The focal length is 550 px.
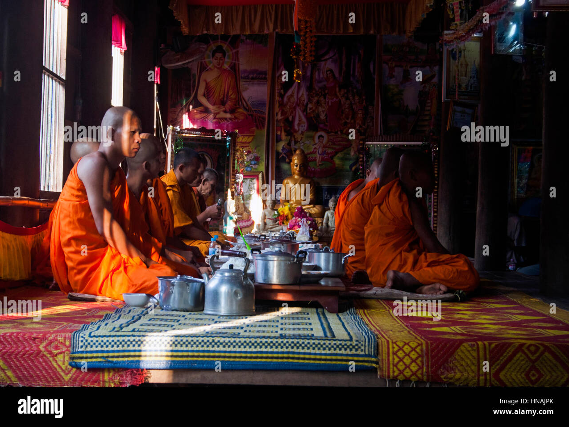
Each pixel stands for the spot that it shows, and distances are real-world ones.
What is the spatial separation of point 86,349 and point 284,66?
10.3 metres

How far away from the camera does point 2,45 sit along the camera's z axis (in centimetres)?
439

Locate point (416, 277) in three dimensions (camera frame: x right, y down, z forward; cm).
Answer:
(98, 48, 411)

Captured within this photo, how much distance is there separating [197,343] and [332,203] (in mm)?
7729

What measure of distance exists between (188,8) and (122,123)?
8.35 m

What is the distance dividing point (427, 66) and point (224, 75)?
4.30 m

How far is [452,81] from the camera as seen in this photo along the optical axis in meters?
7.91

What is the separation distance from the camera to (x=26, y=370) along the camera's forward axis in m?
2.38

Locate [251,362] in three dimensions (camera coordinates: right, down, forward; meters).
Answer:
(-0.14, 0.64, 2.37)

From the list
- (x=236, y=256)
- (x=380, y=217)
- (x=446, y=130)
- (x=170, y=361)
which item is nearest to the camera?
(x=170, y=361)

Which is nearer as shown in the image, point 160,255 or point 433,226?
point 160,255

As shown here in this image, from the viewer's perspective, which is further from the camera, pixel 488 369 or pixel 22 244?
pixel 22 244

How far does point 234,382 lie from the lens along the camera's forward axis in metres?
2.37

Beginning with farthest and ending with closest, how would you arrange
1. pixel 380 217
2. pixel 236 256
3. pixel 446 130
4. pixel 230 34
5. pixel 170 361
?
1. pixel 230 34
2. pixel 446 130
3. pixel 380 217
4. pixel 236 256
5. pixel 170 361

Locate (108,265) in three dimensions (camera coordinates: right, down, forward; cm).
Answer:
(-112, 33, 351)

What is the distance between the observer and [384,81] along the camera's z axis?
11.6 metres

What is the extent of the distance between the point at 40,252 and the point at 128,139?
3.65ft

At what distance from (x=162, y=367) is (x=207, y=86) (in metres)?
10.2

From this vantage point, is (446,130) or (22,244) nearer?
(22,244)

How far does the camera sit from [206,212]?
5935 mm

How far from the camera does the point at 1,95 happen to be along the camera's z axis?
4231 mm

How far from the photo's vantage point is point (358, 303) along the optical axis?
3.68 metres

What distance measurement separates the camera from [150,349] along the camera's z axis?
237 cm
